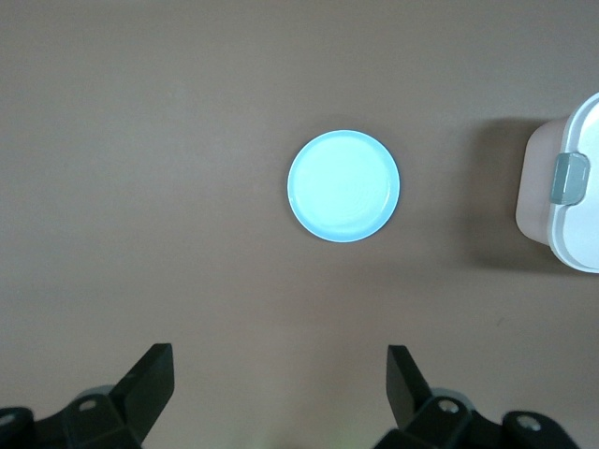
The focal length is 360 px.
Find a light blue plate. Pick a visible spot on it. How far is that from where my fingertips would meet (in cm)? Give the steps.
Where the fingertips would meet: at (279, 365), depth: about 16.4 cm
Light blue plate: at (343, 175), depth: about 61.4 cm
Forward = object depth - fingertip depth = 61.4 - 16.4 = 45.0 cm
Right of the fingertips: about 8.0 cm
Down from the fingertips: about -15.2 cm
Straight-line distance = sqrt(forward^2 + right^2 + down^2) = sqrt(45.0^2 + 8.0^2 + (-15.2)^2) = 48.2 cm
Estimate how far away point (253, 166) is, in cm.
62.3
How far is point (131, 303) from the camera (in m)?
0.665
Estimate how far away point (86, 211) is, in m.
0.644
